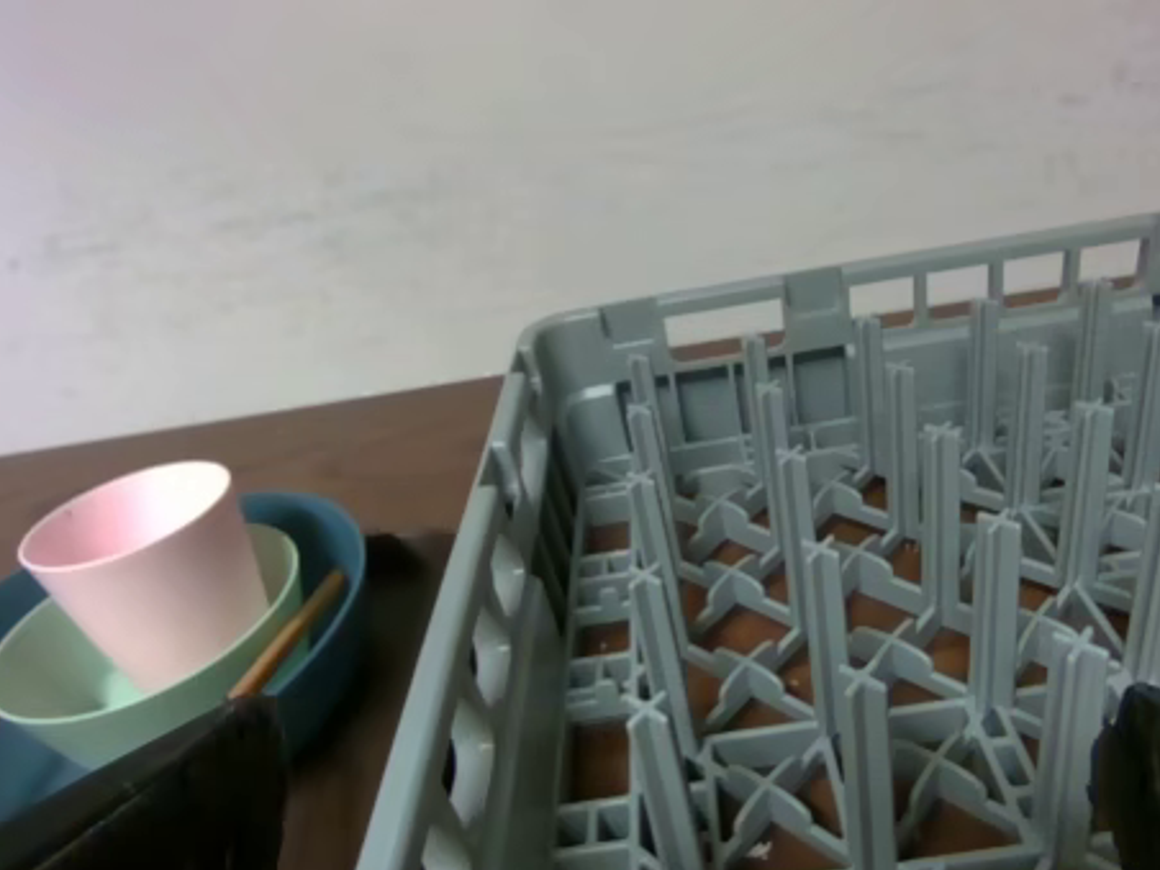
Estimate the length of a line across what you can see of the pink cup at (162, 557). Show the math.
Physical size ≈ 7.4 cm
Endpoints: (82, 630), (233, 495)
Apparent size = √((233 − 82)² + (630 − 495)²) = 203 px
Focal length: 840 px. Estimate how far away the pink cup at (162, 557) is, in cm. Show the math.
Distance = focal length × physical size ÷ apparent size = 840 × 7.4 ÷ 203 = 30.6 cm
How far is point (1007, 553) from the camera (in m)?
0.249
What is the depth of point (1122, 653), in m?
0.294
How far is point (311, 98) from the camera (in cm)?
53.6
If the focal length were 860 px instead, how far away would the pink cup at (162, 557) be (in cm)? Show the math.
Distance = focal length × physical size ÷ apparent size = 860 × 7.4 ÷ 203 = 31.3 cm
